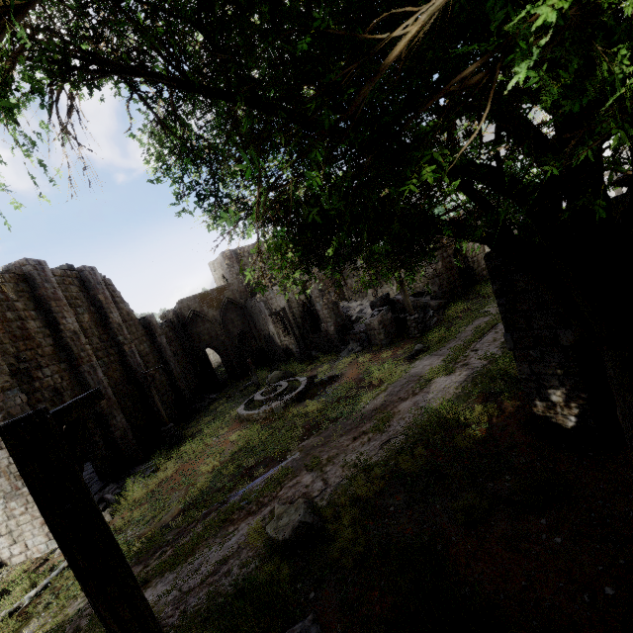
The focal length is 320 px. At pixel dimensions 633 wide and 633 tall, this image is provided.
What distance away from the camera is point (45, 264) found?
55.5 feet

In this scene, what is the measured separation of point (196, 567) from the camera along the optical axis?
7.92m

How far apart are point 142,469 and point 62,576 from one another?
580 cm

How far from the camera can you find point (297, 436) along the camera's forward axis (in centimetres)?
1247

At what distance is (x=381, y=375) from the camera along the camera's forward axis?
578 inches

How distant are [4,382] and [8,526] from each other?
5642mm

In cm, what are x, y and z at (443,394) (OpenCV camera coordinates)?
(447, 273, 1112)

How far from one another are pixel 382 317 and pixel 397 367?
16.1 ft

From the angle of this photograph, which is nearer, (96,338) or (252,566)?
(252,566)

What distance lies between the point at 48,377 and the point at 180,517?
10.1m

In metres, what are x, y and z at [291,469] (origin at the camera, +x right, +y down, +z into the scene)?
(-0.84, 5.07, 10.50)

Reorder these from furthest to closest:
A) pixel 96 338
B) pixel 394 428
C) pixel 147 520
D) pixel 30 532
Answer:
pixel 96 338 > pixel 30 532 > pixel 147 520 > pixel 394 428

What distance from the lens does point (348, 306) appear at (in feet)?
116

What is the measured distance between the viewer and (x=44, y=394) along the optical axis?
1438 centimetres

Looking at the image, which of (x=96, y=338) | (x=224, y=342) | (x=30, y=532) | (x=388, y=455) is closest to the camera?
(x=388, y=455)

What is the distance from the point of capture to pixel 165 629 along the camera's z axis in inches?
265

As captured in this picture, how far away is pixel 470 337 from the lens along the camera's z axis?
15070 millimetres

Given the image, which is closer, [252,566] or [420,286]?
[252,566]

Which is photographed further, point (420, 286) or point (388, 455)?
point (420, 286)

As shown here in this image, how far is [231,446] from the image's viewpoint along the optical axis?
14523 mm

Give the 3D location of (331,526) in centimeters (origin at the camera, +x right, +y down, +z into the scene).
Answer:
(36, 490, 738)

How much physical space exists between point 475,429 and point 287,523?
564 centimetres

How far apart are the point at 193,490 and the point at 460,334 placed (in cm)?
1376
